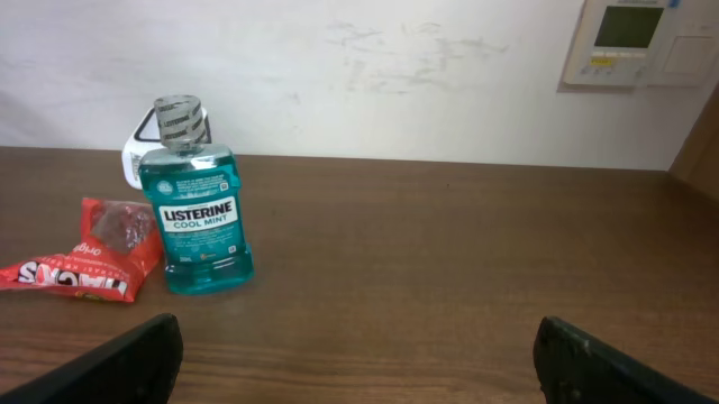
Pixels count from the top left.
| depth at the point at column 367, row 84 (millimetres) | 574 |
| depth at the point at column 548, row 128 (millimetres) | 608 |
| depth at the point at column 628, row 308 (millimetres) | 344 |
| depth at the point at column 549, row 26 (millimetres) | 528 |
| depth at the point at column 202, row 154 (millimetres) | 284 |
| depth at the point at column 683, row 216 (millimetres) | 509 |
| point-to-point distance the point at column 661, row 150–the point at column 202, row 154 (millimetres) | 738 |
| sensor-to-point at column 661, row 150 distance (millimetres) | 628 |
